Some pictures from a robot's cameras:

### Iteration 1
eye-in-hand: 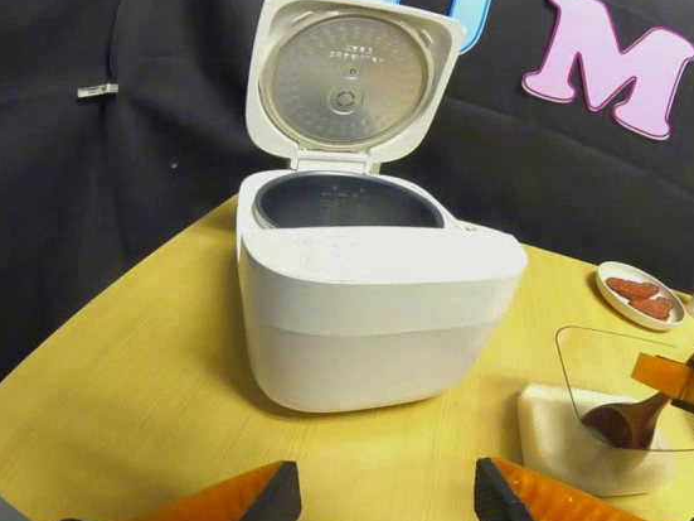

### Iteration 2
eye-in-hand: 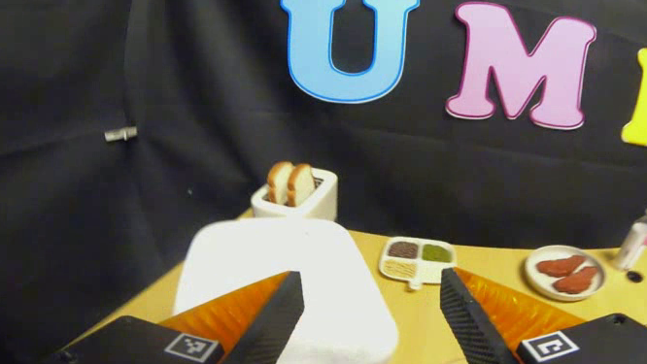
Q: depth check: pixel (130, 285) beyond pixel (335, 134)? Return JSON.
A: {"estimate": true}
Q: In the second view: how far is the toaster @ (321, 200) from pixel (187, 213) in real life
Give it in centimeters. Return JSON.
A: {"estimate_cm": 53.3}
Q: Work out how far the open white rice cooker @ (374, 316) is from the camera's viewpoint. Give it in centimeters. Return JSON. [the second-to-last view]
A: {"estimate_cm": 27.6}
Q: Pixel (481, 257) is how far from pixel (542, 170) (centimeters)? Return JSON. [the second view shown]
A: {"estimate_cm": 27.4}
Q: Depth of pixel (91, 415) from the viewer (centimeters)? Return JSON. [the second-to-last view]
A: {"estimate_cm": 30.1}
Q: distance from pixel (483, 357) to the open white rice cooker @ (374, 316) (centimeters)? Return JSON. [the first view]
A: {"estimate_cm": 24.7}
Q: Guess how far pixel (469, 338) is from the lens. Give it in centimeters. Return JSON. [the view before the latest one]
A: {"estimate_cm": 32.0}
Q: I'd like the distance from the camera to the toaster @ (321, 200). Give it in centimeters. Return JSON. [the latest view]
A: {"estimate_cm": 64.7}
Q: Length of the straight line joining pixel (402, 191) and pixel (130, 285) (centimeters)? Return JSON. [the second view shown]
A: {"estimate_cm": 97.3}
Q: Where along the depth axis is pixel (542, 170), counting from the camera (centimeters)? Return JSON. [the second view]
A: {"estimate_cm": 59.0}
